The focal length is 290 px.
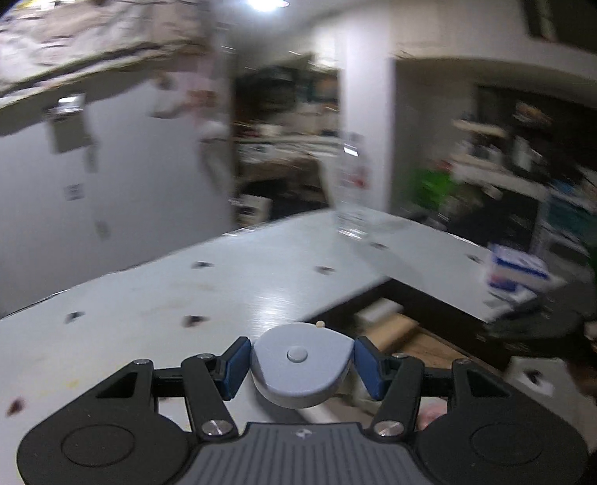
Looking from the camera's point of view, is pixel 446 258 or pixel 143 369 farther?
pixel 446 258

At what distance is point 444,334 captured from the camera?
0.911ft

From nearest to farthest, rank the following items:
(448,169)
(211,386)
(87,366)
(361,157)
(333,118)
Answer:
(211,386)
(87,366)
(361,157)
(448,169)
(333,118)

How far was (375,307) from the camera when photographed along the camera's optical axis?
0.30m

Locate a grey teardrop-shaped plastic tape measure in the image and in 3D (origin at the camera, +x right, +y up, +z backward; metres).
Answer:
(300,371), at (0.001, -0.057, -0.122)

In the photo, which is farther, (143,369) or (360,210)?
(360,210)

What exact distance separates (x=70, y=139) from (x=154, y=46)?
449 millimetres

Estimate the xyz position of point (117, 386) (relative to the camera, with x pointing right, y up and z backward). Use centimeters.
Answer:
(-5.8, -4.3, -7.1)

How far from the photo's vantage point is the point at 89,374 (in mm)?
253

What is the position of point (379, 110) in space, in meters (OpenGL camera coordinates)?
(0.522, 0.879, -1.726)

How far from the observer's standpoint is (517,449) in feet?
0.12

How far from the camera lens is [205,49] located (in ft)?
3.03

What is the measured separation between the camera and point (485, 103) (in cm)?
144.0

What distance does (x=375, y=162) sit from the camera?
6.130ft

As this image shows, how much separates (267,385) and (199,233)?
115.7 centimetres

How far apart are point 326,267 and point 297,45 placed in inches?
96.84

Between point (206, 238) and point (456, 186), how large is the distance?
4.674 ft

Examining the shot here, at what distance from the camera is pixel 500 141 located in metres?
1.30
